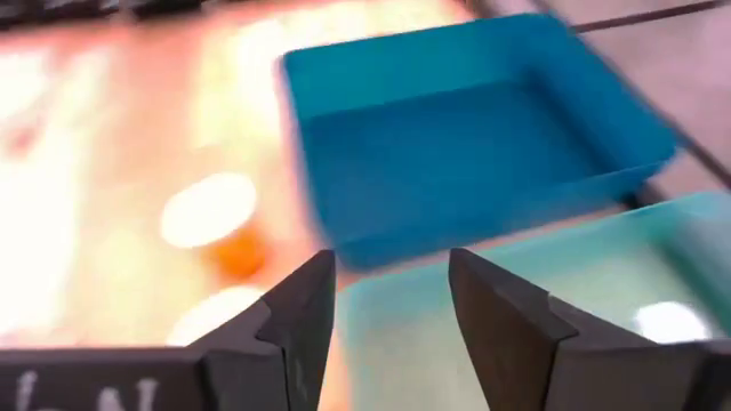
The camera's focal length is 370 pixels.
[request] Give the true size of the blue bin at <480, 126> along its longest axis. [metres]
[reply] approximately 0.245 m
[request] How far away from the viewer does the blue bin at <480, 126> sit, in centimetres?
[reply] approximately 30.9 cm
